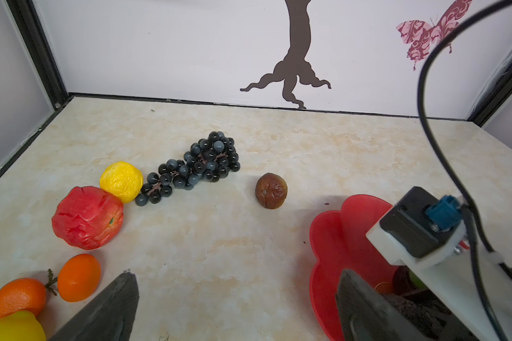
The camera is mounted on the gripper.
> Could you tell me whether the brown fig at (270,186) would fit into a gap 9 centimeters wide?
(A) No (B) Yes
(B)
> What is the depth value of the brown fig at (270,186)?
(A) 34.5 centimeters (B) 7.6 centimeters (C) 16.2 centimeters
(A)
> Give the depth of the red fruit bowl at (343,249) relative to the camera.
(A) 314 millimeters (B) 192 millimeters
(A)
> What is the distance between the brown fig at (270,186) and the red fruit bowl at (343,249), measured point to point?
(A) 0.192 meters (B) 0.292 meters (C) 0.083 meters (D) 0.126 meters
(D)
